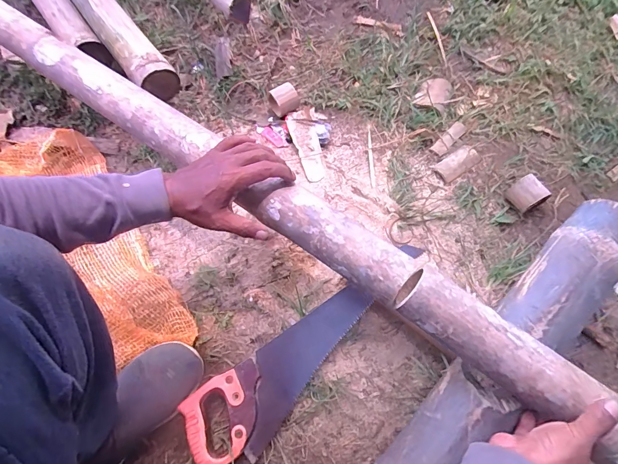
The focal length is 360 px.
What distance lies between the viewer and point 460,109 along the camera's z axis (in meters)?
0.823

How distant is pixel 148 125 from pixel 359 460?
57.9 cm

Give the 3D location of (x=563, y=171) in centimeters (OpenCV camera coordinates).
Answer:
(53.2, -12.7, 74.8)

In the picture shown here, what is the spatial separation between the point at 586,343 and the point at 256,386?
566 mm

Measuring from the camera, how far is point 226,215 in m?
0.429

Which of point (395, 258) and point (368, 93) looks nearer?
point (395, 258)

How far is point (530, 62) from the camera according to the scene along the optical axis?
2.791ft

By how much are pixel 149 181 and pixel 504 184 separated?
0.678m

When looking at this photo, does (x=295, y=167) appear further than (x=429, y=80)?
No

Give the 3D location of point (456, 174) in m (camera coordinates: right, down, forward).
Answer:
(0.315, -0.122, 0.761)

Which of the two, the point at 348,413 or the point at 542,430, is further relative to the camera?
the point at 348,413

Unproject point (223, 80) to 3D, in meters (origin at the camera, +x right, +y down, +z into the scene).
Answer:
(-0.194, -0.341, 0.807)

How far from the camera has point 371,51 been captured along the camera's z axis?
2.917 feet

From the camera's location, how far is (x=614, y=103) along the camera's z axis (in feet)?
2.580

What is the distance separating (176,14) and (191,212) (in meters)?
0.699

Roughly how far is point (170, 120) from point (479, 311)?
18.76 inches

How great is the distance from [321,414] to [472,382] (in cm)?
23.1

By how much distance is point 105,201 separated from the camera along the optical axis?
0.385m

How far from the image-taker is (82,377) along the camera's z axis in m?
0.352

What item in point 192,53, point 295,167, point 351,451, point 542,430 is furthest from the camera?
point 192,53

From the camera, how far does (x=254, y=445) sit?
0.526 m

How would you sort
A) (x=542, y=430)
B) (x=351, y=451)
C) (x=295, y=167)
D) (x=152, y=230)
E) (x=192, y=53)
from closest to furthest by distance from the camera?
(x=542, y=430)
(x=351, y=451)
(x=152, y=230)
(x=295, y=167)
(x=192, y=53)

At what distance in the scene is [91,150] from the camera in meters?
0.754
